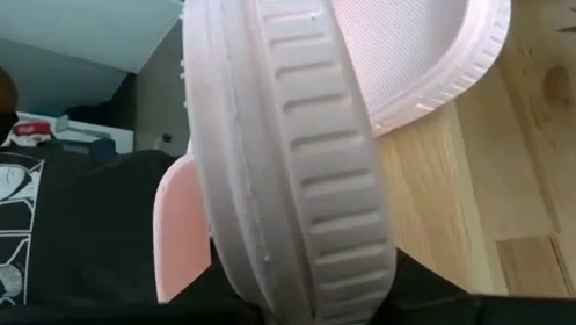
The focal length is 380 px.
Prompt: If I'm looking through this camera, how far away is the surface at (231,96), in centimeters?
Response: around 6.5 centimeters

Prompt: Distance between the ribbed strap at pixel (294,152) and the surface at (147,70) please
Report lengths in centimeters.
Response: around 392.5 centimeters

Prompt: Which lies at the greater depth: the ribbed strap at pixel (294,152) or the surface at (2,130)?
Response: the surface at (2,130)

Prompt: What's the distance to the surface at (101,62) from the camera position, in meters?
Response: around 3.539 meters

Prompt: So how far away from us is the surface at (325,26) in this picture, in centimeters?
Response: around 6.9 centimeters

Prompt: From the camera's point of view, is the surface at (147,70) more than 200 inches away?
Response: no

